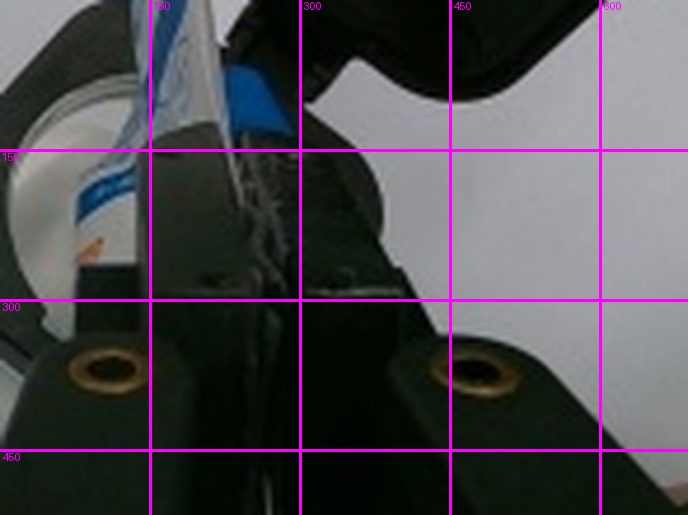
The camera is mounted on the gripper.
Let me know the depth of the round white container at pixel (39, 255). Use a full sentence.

The distance between the camera and the round white container at pixel (39, 255) comes out to 0.175m.

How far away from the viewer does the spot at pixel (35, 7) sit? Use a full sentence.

The spot at pixel (35, 7) is at a depth of 0.273m.

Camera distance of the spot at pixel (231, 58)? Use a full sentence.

Relative to the camera, the spot at pixel (231, 58) sits at a depth of 0.201m.

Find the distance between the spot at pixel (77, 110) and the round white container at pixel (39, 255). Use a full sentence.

distance from the spot at pixel (77, 110) to the round white container at pixel (39, 255) is roughly 0.031m

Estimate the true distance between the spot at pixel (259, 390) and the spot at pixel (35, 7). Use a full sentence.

In the real scene, the spot at pixel (259, 390) and the spot at pixel (35, 7) are separated by 0.217m, point to point.

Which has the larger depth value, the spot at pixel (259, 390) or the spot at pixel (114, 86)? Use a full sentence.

Given the spot at pixel (259, 390) and the spot at pixel (114, 86), the farther one from the lens is the spot at pixel (114, 86).

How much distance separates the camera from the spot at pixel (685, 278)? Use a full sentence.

The estimated depth of the spot at pixel (685, 278) from the camera is 0.337m.

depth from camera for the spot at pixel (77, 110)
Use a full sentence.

Relative to the camera, the spot at pixel (77, 110) sits at a depth of 0.189m.

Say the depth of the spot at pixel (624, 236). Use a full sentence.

In this image, the depth of the spot at pixel (624, 236) is roughly 0.332m.

